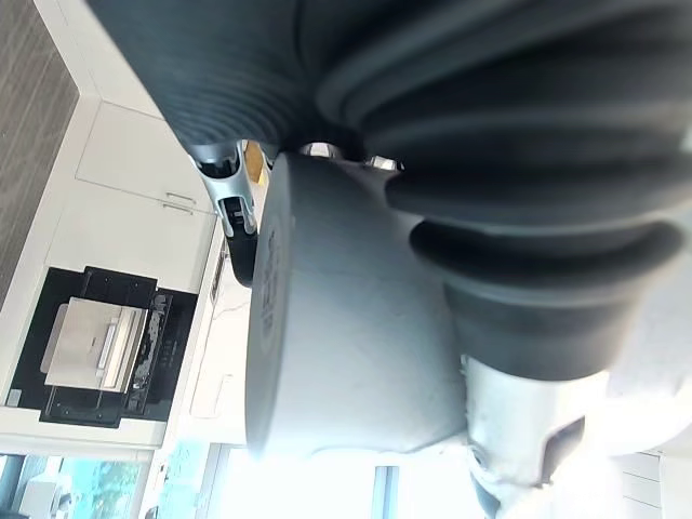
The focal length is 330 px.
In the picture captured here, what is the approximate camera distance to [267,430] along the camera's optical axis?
6.8cm

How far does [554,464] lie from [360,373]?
0.045 meters

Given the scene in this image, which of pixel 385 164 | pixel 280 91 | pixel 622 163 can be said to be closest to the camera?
pixel 622 163

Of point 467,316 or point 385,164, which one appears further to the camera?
point 385,164

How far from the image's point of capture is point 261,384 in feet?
0.254

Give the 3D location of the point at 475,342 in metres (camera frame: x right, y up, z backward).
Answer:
(0.024, -0.015, -0.066)

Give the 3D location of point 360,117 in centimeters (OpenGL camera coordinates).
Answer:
(0.1, 2.7, -6.0)

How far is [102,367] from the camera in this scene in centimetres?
122.2

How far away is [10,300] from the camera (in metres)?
1.281

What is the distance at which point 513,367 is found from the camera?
0.063m

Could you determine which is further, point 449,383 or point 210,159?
point 210,159

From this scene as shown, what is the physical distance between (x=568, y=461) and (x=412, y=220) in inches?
2.46

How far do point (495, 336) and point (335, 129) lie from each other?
62 mm

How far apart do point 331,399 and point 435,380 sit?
2.4 cm

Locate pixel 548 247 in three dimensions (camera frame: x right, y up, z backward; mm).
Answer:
(32, 3, -53)

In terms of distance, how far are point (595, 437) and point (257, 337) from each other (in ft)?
0.314

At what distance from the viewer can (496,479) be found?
7.2cm

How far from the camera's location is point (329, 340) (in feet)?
0.230

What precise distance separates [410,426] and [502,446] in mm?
20

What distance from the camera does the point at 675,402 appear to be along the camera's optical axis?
93mm

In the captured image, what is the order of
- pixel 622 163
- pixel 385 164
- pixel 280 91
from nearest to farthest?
pixel 622 163 < pixel 280 91 < pixel 385 164

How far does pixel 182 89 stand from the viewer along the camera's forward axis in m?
0.072

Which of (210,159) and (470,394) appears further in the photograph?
(210,159)
